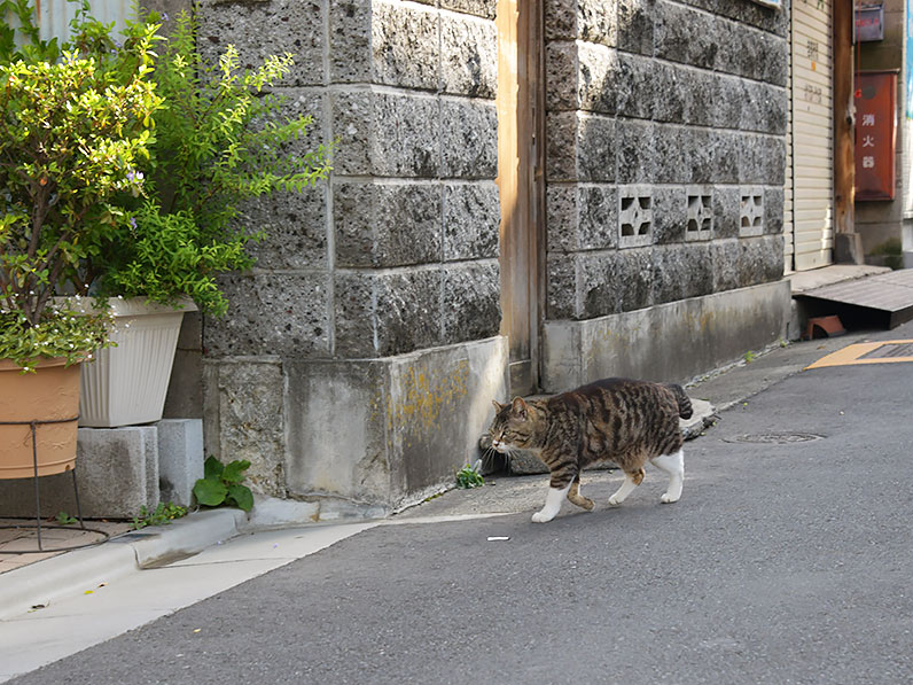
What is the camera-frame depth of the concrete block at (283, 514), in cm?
720.7
